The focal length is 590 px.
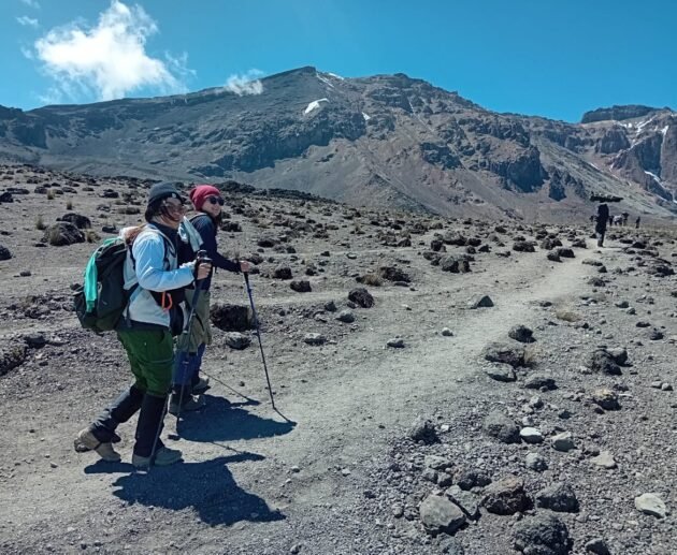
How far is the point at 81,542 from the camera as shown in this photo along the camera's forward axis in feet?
16.1

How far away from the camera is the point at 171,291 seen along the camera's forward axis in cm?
574

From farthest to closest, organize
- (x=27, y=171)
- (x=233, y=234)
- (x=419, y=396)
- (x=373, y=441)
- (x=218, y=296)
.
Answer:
(x=27, y=171) > (x=233, y=234) > (x=218, y=296) > (x=419, y=396) > (x=373, y=441)

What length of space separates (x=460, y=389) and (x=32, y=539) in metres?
5.48

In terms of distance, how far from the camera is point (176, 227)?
5879 mm

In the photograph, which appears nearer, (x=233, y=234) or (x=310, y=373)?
(x=310, y=373)

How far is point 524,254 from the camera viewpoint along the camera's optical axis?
2642 centimetres

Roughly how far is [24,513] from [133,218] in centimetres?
2389

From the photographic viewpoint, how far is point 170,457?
618 centimetres

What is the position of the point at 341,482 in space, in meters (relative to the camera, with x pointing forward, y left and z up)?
(5.89, -0.03, -2.06)

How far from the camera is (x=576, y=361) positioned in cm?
987

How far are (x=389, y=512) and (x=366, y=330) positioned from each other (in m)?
6.56

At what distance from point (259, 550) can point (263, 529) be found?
0.25 m

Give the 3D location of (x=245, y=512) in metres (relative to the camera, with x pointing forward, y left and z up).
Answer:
(5.38, 0.85, -2.16)

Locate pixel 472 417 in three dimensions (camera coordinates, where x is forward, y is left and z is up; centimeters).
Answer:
(738, -168, -176)

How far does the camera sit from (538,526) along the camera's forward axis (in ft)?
16.8

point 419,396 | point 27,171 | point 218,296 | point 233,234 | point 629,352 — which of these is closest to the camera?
point 419,396

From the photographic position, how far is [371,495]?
569cm

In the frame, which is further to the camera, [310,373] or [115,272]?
[310,373]

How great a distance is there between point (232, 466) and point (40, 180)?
43826 millimetres

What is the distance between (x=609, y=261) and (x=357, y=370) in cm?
1874

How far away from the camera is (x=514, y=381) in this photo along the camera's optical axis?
8.76 meters

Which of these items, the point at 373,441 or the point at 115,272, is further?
the point at 373,441
